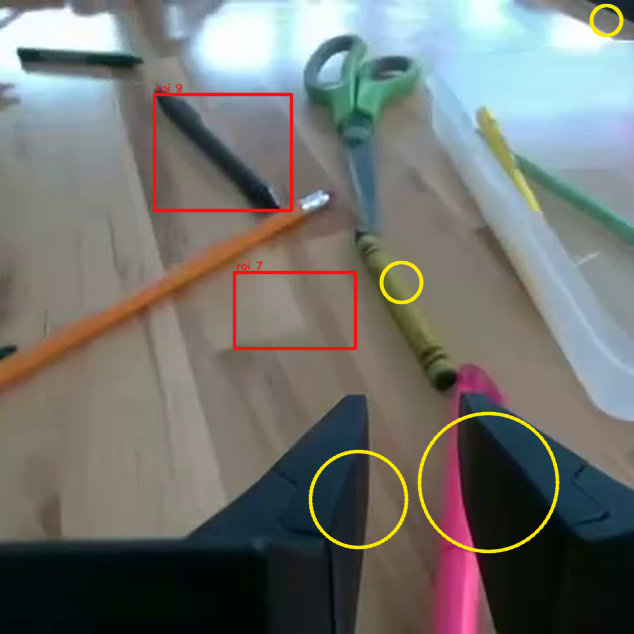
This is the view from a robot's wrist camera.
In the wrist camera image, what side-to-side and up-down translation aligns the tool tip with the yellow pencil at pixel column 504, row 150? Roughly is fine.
right 6 cm and up 3 cm
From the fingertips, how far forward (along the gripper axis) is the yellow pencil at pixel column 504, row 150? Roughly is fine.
19 cm
